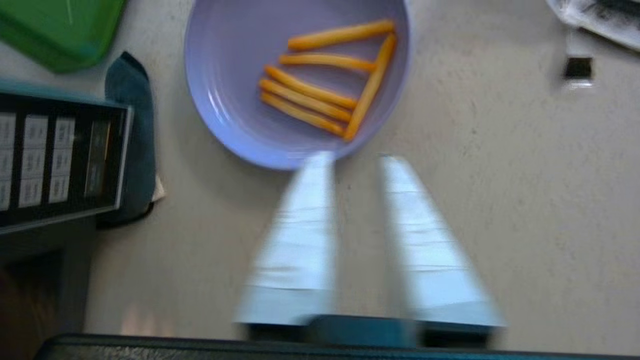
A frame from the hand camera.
The range from the camera to the spot at pixel (391,109) is 25.5 cm.
The spot at pixel (234,130) sits 30.0 cm from the camera.
The distance between the lens and the spot at pixel (98,269) is 35.9 cm.
Taking depth into account, the spot at pixel (234,130) and the spot at pixel (140,30) are 15.3 cm apart.
